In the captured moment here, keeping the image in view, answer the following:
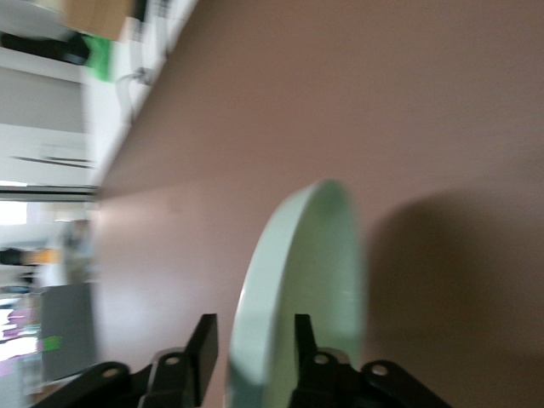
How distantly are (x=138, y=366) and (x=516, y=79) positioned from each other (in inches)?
33.16

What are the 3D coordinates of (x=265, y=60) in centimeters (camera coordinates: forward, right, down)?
(36.8, -0.8, -16.0)

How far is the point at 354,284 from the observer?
9.28 inches

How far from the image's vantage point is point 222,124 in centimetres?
44.3

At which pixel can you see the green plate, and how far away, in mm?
(314, 265), 218 mm

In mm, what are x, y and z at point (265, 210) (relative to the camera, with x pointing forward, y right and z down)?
(370, -8, 8)

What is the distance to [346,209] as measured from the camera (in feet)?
0.720

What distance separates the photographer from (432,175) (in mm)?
220

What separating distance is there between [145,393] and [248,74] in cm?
36.3

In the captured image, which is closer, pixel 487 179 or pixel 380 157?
pixel 487 179

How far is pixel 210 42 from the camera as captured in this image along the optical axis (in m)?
0.467

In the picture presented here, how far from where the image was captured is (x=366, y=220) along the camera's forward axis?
262 millimetres

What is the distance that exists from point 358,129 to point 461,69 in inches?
3.26

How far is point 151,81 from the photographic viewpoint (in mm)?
664

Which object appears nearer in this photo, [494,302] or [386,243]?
[494,302]

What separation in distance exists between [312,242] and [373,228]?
7.0 centimetres

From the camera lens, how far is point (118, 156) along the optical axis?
2.808ft

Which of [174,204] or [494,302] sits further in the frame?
[174,204]
